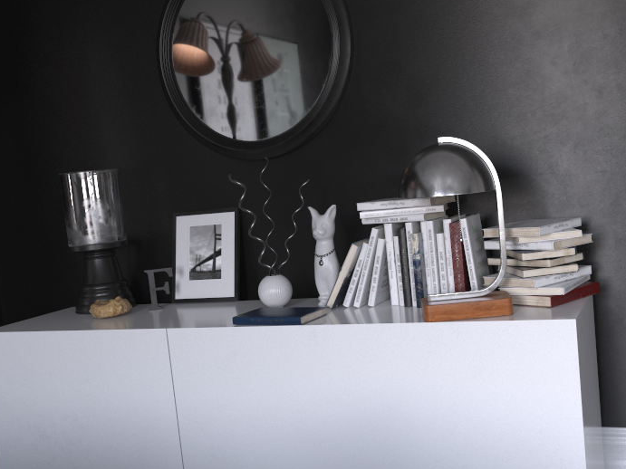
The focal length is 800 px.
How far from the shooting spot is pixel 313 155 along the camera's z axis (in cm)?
339

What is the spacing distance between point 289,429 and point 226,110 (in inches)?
56.2

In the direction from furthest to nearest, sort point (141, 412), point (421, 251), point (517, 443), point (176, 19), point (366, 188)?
point (176, 19)
point (366, 188)
point (141, 412)
point (421, 251)
point (517, 443)

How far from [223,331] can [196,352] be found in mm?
145

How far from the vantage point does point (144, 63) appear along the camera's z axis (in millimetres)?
3684

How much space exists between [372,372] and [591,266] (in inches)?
34.3

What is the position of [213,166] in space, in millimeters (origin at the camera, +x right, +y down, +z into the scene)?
(-439, -302, 3596)

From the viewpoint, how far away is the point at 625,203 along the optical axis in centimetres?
290

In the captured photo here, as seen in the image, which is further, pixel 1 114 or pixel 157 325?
pixel 1 114

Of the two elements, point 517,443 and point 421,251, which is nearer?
point 517,443

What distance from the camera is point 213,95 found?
11.6 feet

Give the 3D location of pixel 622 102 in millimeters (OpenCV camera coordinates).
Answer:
(1122, -478, 2866)

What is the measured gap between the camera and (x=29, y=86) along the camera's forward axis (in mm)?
3963

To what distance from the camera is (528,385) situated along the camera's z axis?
2.46m

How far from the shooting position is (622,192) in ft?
9.51

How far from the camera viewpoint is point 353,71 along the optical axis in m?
3.28

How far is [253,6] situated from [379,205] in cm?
107

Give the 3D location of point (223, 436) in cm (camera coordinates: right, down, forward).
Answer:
(-33, 74, 294)

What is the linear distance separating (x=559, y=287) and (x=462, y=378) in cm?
44

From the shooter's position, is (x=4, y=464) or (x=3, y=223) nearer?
(x=4, y=464)

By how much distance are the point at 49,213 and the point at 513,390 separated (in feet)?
8.25

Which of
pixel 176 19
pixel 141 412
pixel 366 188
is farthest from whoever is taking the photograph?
pixel 176 19

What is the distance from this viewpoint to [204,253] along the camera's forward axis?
3.59 metres
